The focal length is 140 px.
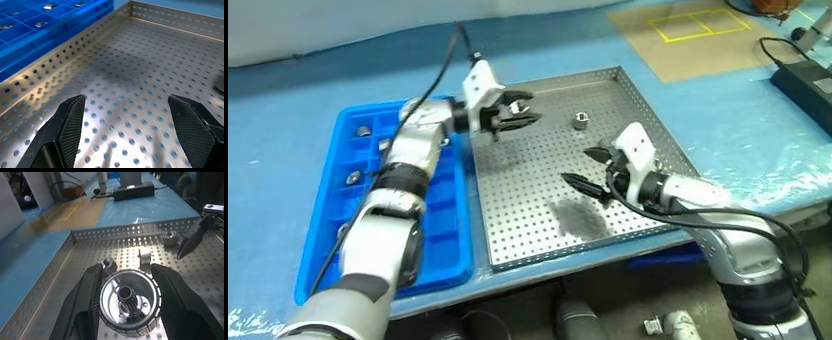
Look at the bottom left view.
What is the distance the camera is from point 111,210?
0.60m

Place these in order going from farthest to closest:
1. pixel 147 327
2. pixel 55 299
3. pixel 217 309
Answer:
pixel 55 299 → pixel 217 309 → pixel 147 327

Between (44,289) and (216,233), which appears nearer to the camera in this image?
(44,289)

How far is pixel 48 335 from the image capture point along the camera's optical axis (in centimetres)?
20.9

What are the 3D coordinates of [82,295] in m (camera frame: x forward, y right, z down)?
(0.067, -0.015, 0.019)

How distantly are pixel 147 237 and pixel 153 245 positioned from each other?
0.137 feet

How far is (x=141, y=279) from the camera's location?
91mm

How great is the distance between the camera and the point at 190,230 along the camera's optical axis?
0.629 feet

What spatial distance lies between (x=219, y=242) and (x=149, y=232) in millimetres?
165

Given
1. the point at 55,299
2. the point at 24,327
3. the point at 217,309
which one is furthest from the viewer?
the point at 55,299

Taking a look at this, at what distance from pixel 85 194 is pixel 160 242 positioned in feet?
2.68

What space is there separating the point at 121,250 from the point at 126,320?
0.28 m

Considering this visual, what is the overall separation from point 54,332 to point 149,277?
0.06 metres

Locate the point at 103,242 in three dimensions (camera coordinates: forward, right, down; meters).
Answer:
(0.396, -0.024, -0.043)

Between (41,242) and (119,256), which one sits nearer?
(119,256)

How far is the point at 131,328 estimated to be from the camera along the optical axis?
0.07m

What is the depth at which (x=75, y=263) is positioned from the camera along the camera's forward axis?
1.122 ft

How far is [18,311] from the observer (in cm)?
21.9

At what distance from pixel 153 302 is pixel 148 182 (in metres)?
0.78

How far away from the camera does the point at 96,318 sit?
0.241ft

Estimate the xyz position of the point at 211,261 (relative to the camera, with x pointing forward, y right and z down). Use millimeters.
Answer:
(263, 194, 8)

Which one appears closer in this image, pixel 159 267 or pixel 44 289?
pixel 159 267

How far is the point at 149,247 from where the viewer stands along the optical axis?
0.34 m
